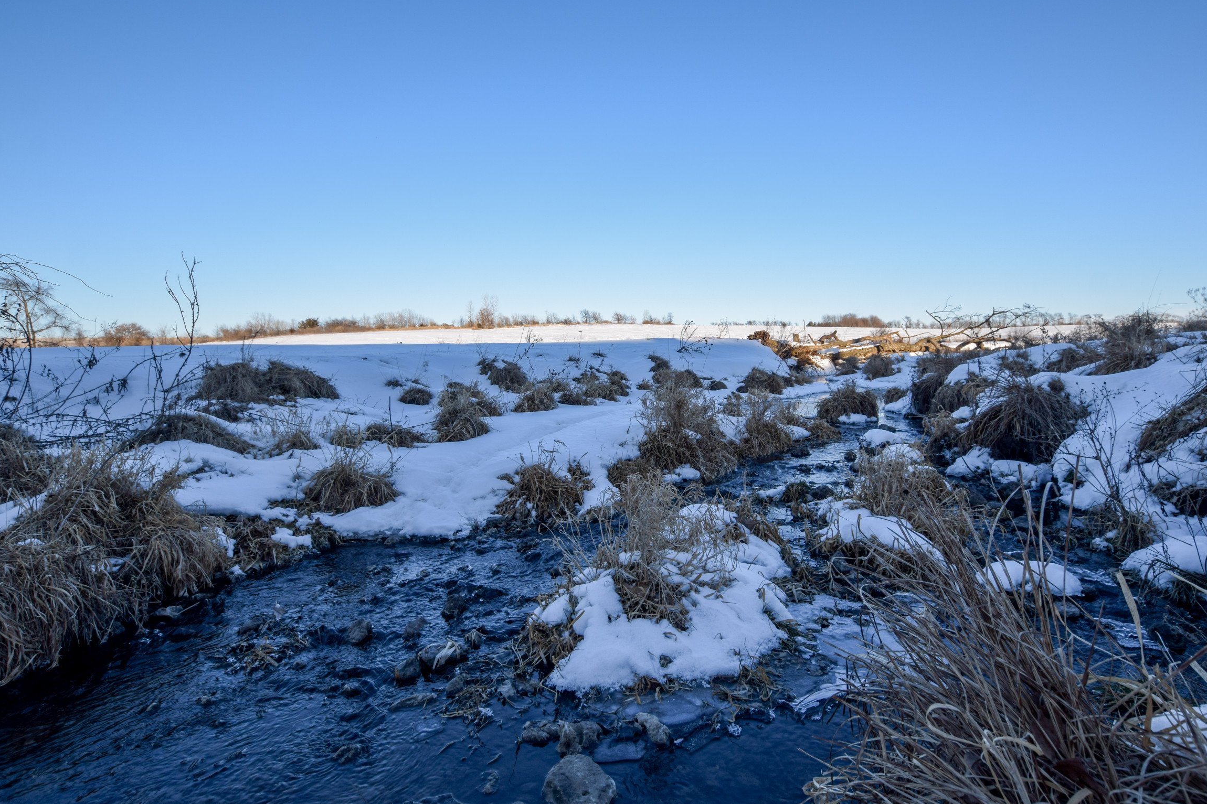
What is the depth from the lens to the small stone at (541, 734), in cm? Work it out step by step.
Edges: (521, 731), (559, 735)
Physical size across the view: about 21.2 cm
Apparent size = sqrt((559 - 521)^2 + (735 - 731)^2) = 38 px
Focal length: about 600 px
Distance from the camera = focal length * physical size / apparent size = 600 * 21.2 / 38 = 334.7 cm
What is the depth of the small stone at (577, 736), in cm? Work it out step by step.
Edges: (559, 733), (602, 733)
Physical size across the view: about 23.3 cm
Apparent size = 602 - 559 = 43 px
Distance from the camera = focal length * physical size / apparent size = 600 * 23.3 / 43 = 325.1 cm
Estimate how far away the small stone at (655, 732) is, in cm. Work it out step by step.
Edges: (639, 712), (669, 746)
Physical size across the view: about 24.7 cm
Apparent size = sqrt((669 - 639)^2 + (746 - 712)^2) = 45 px
Distance from the camera = focal length * physical size / apparent size = 600 * 24.7 / 45 = 329.3 cm
